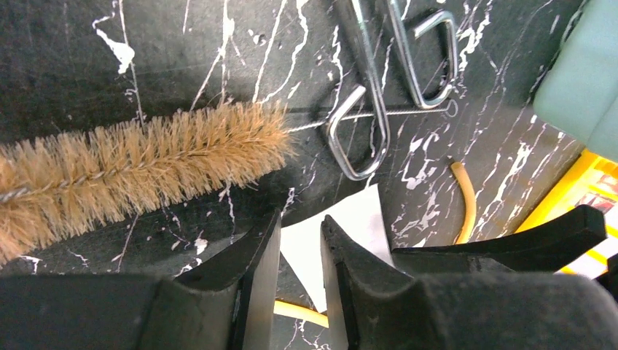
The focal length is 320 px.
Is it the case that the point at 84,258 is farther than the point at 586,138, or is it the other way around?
the point at 586,138

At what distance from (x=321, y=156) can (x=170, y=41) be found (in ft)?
0.256

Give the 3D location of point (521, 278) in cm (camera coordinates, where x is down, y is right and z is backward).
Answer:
(1.1, 2.4, -3.4)

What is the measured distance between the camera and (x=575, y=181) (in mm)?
338

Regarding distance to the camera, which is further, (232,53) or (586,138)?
(586,138)

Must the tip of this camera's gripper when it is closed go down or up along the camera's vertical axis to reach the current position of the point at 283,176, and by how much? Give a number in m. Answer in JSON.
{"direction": "up", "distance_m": 0.019}

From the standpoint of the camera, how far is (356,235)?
197 mm

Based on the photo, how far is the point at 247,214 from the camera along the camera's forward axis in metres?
0.142

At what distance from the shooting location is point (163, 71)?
3.66 inches

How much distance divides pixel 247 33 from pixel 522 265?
0.187 meters

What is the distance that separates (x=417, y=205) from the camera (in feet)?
0.712

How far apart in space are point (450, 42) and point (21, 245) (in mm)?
166

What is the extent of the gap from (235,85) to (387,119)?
70 mm

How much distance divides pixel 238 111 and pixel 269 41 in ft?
0.086

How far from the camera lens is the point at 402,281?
7.3 cm

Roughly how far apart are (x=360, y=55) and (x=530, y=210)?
34.6 centimetres

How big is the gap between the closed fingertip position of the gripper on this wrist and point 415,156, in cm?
8.1

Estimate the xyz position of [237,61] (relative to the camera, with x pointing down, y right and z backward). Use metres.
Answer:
(-0.038, -0.021, -0.102)

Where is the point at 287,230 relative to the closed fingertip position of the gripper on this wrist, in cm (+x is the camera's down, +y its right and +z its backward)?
(0.9, -0.6, -1.2)

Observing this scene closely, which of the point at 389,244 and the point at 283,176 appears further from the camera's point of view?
the point at 389,244

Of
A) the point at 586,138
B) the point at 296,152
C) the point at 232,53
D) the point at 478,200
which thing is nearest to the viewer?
the point at 232,53

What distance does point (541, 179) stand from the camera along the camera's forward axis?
1.039ft

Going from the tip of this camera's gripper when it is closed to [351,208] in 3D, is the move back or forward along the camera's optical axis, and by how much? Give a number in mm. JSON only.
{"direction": "forward", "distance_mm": 29}

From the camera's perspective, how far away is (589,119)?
0.597ft

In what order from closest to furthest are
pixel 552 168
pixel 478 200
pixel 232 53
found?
pixel 232 53 < pixel 478 200 < pixel 552 168

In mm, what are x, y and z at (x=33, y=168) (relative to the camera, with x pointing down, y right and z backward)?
(-2, -62, -71)

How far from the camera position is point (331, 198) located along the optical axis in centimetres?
16.6
